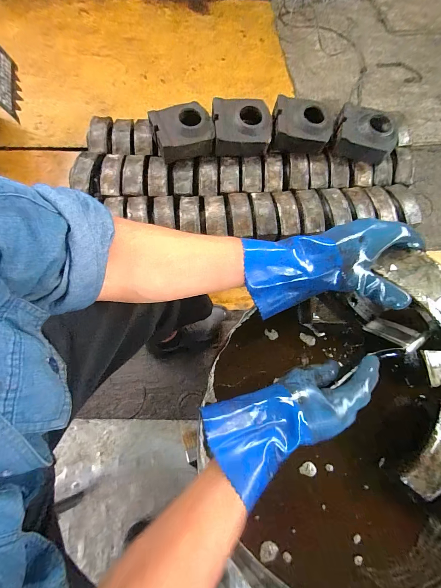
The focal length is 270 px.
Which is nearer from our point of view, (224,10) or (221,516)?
(221,516)

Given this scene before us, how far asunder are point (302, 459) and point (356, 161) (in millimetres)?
917

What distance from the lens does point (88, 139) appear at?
0.945m

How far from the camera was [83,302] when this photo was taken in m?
0.281

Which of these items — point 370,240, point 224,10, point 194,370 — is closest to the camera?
point 370,240

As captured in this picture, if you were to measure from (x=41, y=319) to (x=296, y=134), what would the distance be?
36.51 inches

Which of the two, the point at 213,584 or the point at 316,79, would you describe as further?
the point at 316,79

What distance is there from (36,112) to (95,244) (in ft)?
4.705

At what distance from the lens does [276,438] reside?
288 mm

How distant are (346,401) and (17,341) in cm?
34.0

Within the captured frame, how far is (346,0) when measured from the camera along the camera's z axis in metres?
1.540

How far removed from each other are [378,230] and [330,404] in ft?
0.704

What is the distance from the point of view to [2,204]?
0.211 metres

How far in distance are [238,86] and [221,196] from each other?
82.3 cm

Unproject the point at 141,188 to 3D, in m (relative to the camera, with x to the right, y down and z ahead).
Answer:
(-0.261, -0.347, 0.889)

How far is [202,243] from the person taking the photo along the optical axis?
0.319m

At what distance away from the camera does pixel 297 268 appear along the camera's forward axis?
1.074 ft

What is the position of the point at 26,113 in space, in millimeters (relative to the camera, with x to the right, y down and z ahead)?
(-871, -811, 1212)

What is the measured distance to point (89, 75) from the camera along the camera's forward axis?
130.9 centimetres

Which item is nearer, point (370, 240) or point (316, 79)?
point (370, 240)

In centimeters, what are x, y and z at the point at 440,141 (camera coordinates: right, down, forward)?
(101.4, -70.1, 124.3)

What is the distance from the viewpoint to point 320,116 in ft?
2.850

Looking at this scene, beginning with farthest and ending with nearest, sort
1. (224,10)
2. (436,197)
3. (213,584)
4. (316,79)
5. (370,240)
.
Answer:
1. (224,10)
2. (316,79)
3. (436,197)
4. (370,240)
5. (213,584)
